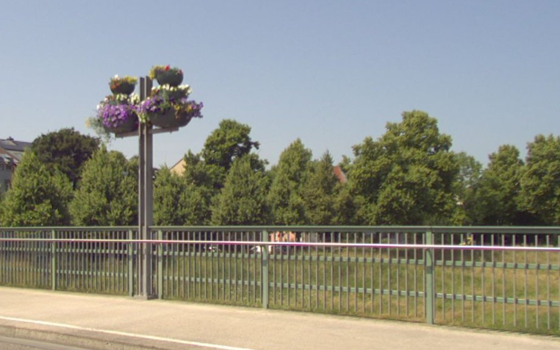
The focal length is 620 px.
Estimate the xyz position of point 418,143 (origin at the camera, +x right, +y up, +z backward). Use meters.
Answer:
(15.82, 3.51, -77.94)

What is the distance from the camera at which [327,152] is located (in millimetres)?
70770

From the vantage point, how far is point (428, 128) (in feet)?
257

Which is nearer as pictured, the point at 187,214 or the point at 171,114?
the point at 171,114

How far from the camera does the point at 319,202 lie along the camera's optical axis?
68.0 m

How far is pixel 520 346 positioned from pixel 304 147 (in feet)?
134

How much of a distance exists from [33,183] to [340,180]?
37.7 metres

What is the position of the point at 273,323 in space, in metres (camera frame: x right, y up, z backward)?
(-0.48, -10.46, -45.43)

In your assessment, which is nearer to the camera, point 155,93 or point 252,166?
point 155,93

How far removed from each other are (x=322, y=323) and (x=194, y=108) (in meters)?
38.4

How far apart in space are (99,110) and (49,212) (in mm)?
33066

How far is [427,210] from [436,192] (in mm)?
3356

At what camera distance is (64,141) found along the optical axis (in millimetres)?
58021

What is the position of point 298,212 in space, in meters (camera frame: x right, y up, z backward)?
(1.73, -3.71, -64.07)

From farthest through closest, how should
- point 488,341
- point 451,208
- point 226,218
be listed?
point 451,208 > point 226,218 > point 488,341

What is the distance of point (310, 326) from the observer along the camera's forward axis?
151ft

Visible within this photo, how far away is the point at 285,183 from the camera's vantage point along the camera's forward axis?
214 ft

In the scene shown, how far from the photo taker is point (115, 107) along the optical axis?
36.2 feet

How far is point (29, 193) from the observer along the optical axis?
4127cm

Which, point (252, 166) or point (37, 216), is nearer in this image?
point (37, 216)

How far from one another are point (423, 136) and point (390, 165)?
7.53 metres

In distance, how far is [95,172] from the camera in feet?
157

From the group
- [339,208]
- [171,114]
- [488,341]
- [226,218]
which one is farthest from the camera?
[339,208]
